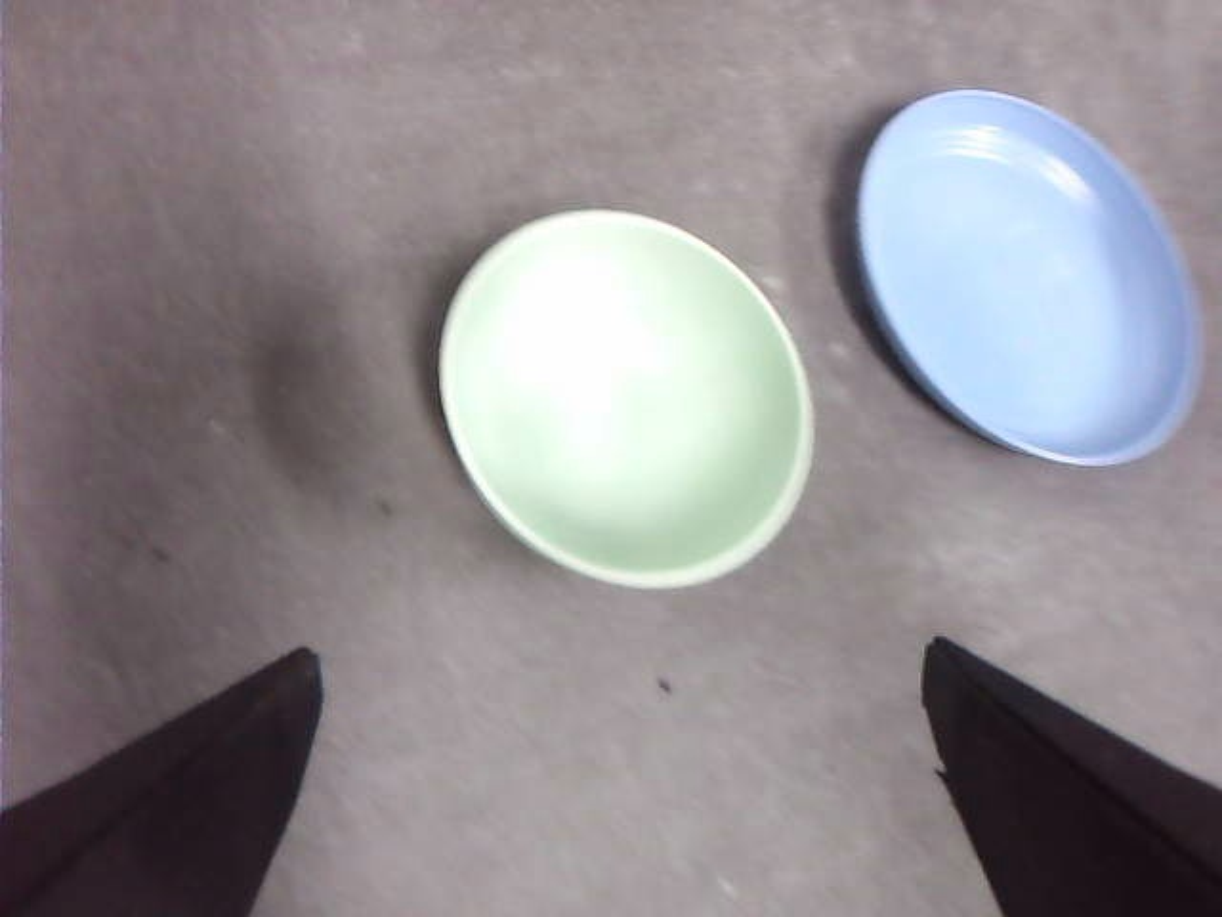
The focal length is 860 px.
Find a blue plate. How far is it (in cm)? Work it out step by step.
Position in the image: (1033, 297)
Edges: (901, 114), (1152, 448)
Apparent size = √((1152 − 901)² + (448 − 114)²) = 418 px
Physical size ≈ 20.3 cm
Distance from the camera = focal length × physical size ÷ apparent size = 860 × 20.3 ÷ 418 = 41.8 cm
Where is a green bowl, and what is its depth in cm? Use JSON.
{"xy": [625, 396], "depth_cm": 35.5}
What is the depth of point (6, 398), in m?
0.288
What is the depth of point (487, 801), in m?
0.302
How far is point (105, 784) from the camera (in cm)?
8.5
